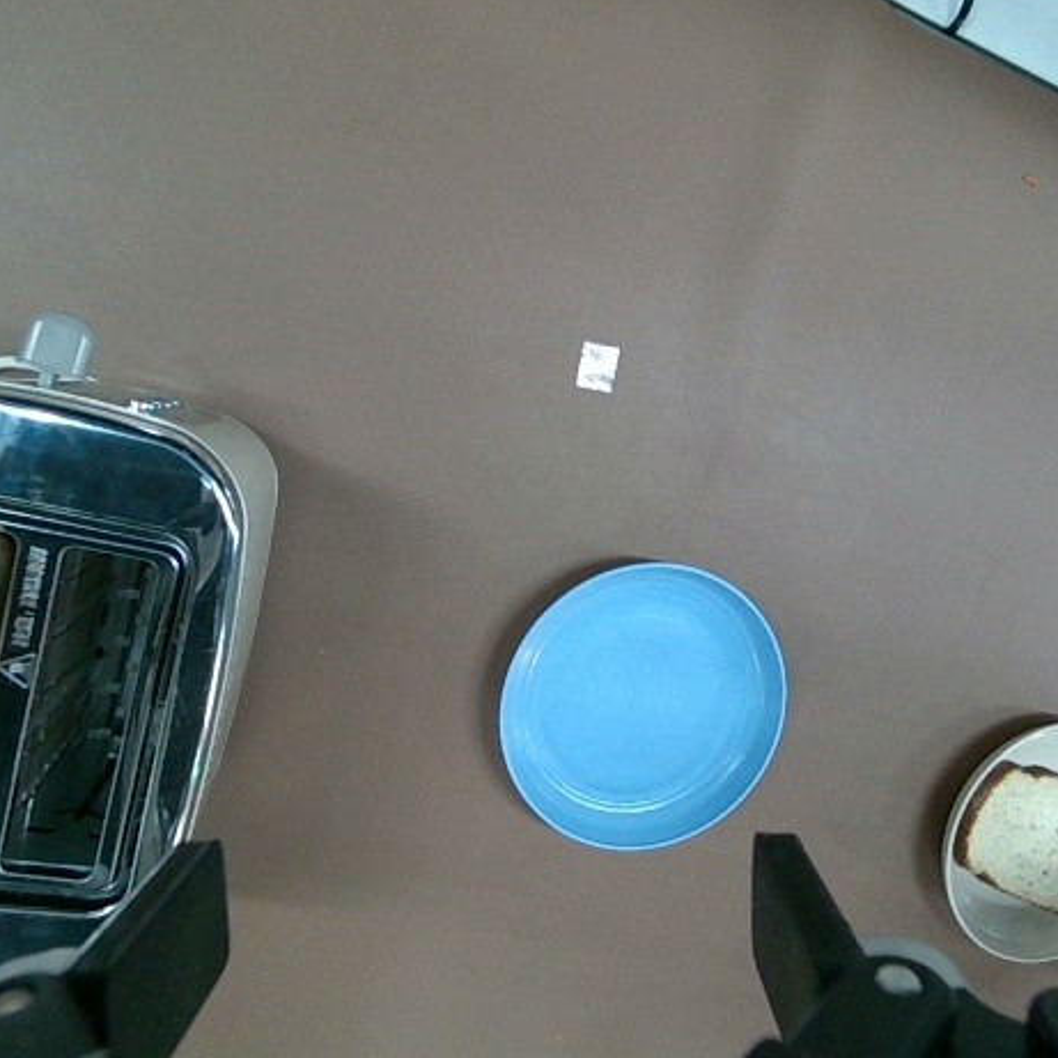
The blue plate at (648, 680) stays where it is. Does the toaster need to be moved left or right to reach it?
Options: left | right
right
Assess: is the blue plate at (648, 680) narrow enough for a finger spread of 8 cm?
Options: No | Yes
No
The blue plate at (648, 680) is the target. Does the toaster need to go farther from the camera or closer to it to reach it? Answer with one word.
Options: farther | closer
farther
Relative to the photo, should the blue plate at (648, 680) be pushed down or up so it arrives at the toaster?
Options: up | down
up
